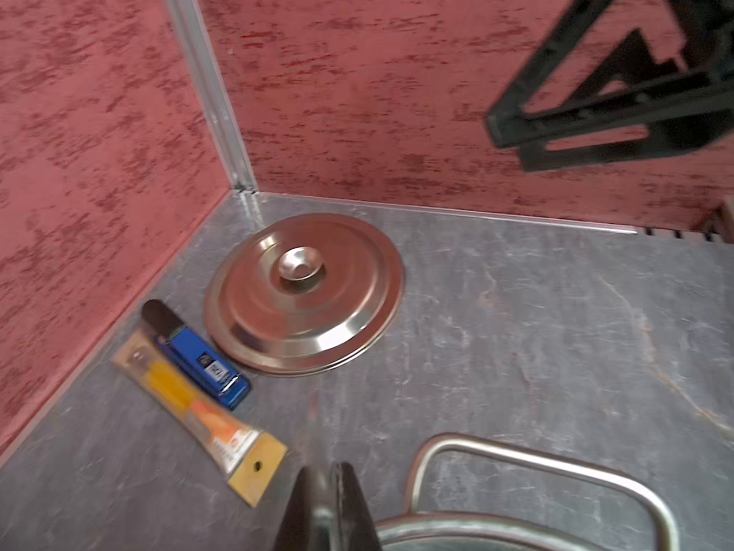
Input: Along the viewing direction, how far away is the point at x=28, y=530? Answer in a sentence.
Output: In camera coordinates, the point at x=28, y=530 has a depth of 11.9 in.
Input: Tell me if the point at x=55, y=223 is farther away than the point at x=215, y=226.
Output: No
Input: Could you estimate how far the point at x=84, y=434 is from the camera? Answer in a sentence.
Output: The point at x=84, y=434 appears at a camera distance of 14.1 in.
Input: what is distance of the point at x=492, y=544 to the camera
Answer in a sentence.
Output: Along the camera's viewing axis, the point at x=492, y=544 is 5.9 in out.
